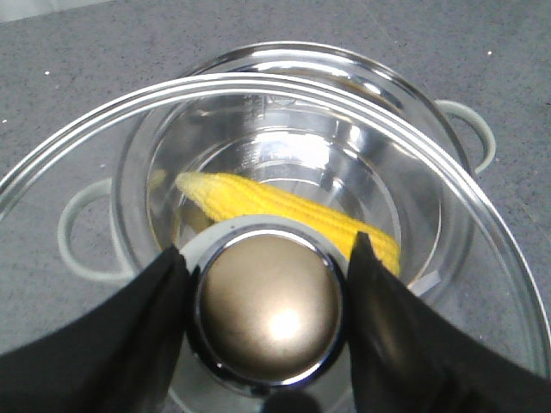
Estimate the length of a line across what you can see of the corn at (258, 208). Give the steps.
Real size ≈ 17.7 cm
Edges: (176, 183), (398, 250)
Apparent size = √((398 - 176)² + (250 - 183)²) = 232 px
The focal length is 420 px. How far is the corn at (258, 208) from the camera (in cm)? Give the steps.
Distance from the camera = focal length × real size / apparent size = 420 × 17.7 / 232 = 32.0 cm
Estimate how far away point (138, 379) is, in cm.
8.2
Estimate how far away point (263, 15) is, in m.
0.572
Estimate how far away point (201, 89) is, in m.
0.182
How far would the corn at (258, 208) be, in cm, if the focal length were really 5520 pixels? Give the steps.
Distance from the camera = focal length × real size / apparent size = 5520 × 17.7 / 232 = 421.1 cm
